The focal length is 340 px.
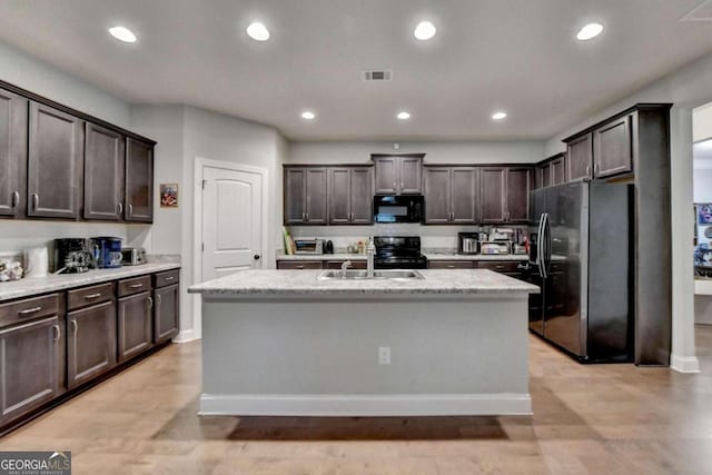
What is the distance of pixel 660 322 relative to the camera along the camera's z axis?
3162 mm

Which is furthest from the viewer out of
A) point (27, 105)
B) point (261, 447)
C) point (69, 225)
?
point (69, 225)

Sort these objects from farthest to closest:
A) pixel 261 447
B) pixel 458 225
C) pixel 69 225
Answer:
pixel 458 225 > pixel 69 225 > pixel 261 447

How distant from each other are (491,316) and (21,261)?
12.0 ft

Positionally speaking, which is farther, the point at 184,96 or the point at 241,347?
the point at 184,96

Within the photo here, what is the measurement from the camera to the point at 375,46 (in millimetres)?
2633

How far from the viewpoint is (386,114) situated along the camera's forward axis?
4113 millimetres

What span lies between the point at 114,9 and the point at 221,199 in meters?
2.19

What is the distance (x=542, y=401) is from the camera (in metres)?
2.51

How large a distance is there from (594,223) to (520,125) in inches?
75.5

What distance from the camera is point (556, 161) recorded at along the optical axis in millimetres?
4500

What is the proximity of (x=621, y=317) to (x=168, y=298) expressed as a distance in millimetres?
4624

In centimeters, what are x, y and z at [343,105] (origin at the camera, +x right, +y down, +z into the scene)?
(-15, -151, 384)

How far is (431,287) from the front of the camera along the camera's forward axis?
2.15m

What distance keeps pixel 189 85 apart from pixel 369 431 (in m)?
3.47

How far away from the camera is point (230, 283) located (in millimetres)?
2316

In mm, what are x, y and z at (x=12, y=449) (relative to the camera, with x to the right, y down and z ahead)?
(-2001, 1239, 1965)

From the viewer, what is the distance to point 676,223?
308cm

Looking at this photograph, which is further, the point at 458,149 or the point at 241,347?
the point at 458,149

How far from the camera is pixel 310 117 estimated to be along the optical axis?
424 cm

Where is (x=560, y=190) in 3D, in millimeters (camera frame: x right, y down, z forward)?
(2164, -495, 3572)

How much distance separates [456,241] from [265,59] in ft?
12.6

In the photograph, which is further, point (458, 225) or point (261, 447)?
point (458, 225)
